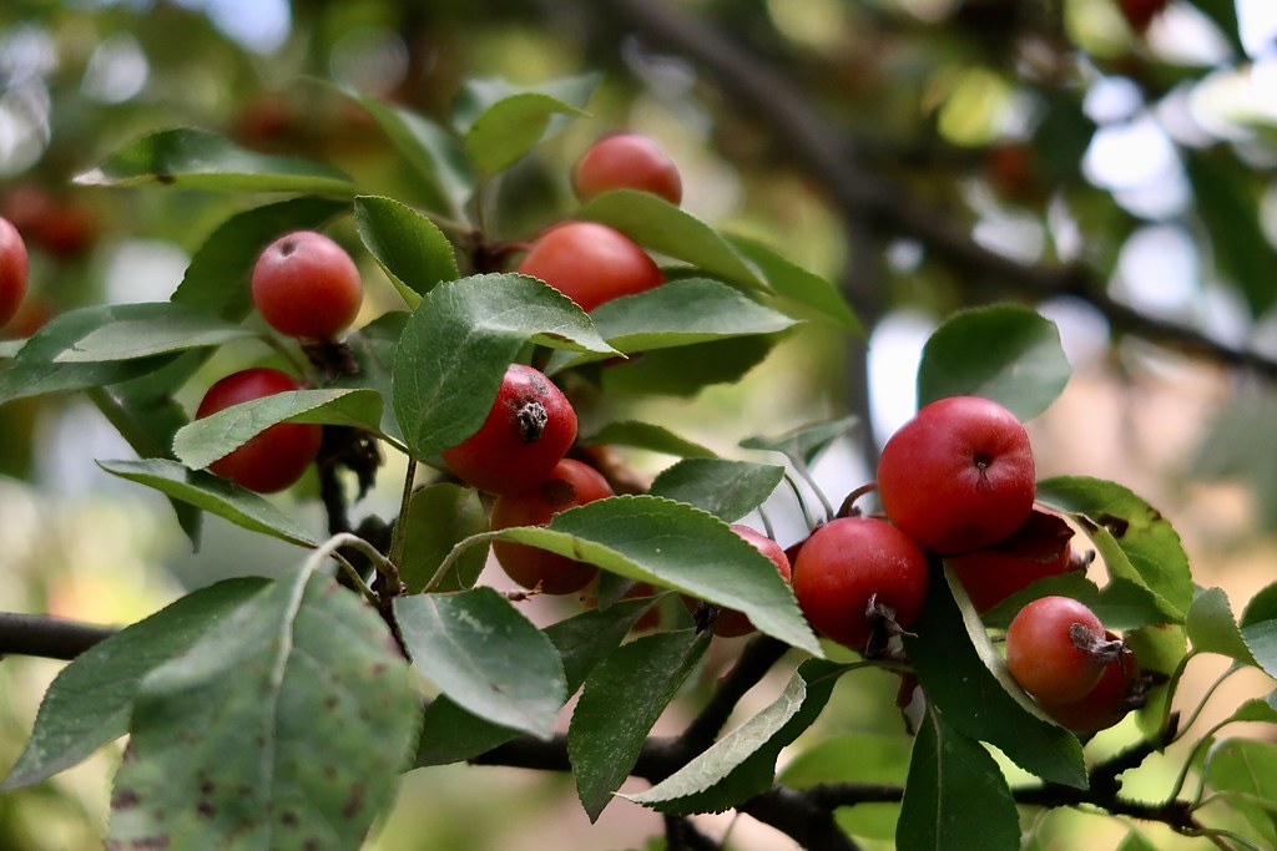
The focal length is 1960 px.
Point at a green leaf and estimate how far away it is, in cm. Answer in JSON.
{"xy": [676, 556], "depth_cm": 27.3}
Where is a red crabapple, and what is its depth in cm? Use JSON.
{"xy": [958, 475], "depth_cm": 30.4}
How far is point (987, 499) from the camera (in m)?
0.304
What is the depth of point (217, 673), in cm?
24.8
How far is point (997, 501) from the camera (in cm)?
30.5
